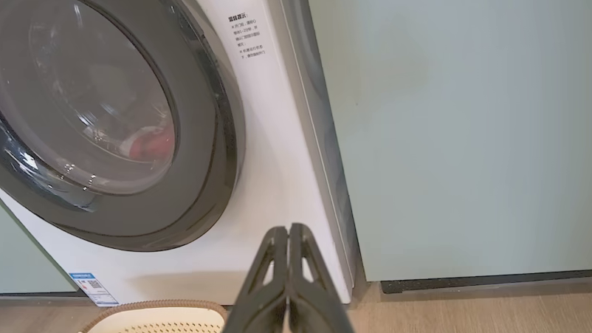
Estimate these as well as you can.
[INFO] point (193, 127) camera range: 46cm
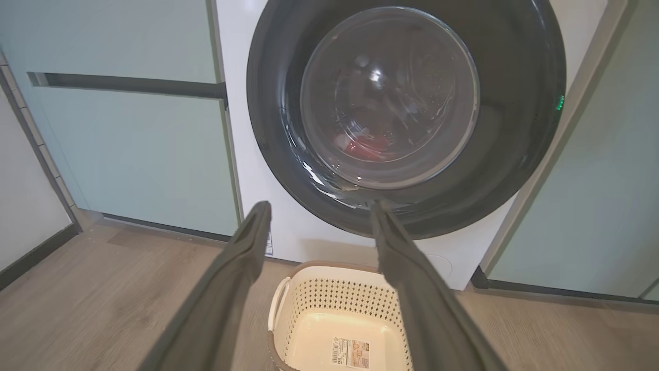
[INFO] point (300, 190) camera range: 54cm
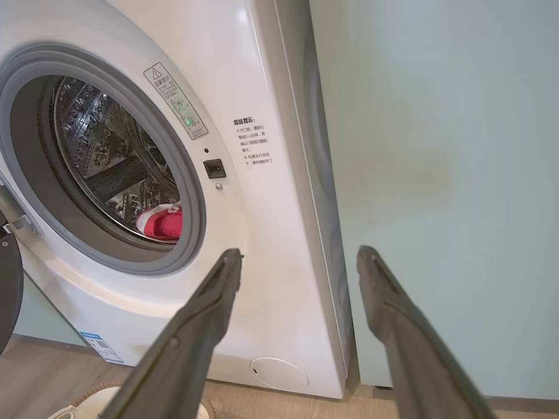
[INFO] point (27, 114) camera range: 41cm
